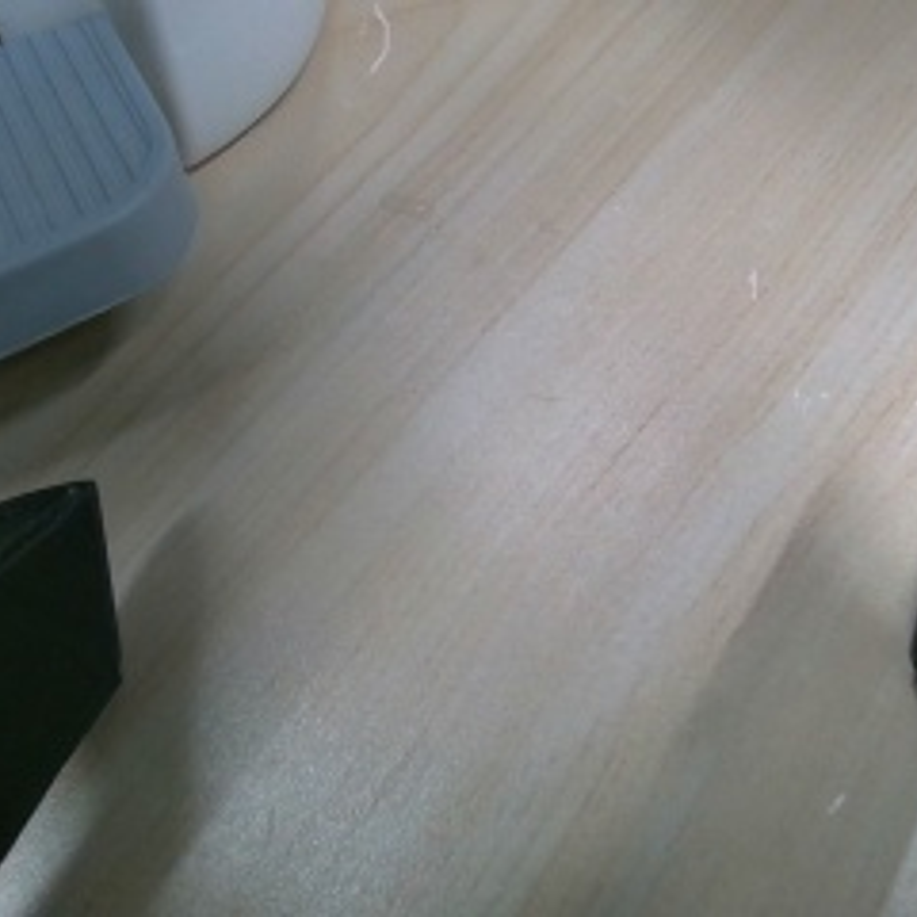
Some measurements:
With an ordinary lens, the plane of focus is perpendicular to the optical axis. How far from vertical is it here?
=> approximately 63 deg
